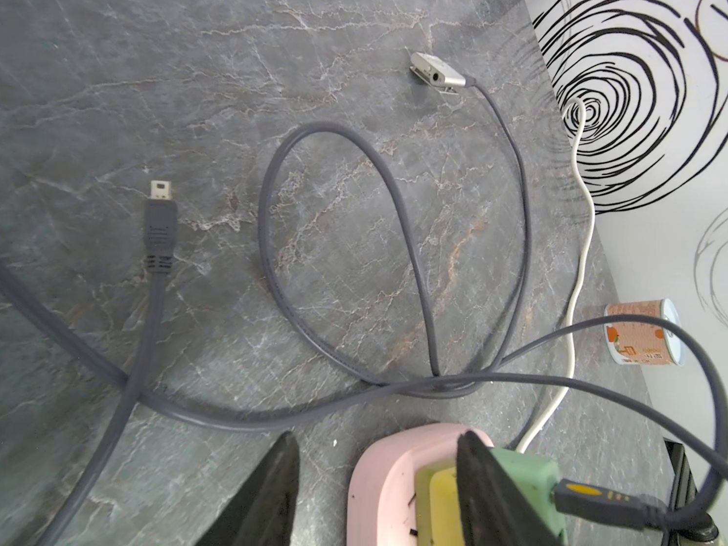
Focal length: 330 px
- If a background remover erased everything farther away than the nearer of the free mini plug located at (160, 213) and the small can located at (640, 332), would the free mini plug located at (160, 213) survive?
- yes
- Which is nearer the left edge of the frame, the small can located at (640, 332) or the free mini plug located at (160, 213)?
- the free mini plug
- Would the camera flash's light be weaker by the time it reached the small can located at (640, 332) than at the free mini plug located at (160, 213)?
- yes
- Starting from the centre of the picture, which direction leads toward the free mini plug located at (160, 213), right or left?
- left
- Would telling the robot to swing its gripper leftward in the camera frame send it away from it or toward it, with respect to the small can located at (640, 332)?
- away from it
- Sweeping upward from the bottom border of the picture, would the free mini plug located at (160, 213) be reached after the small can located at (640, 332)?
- yes
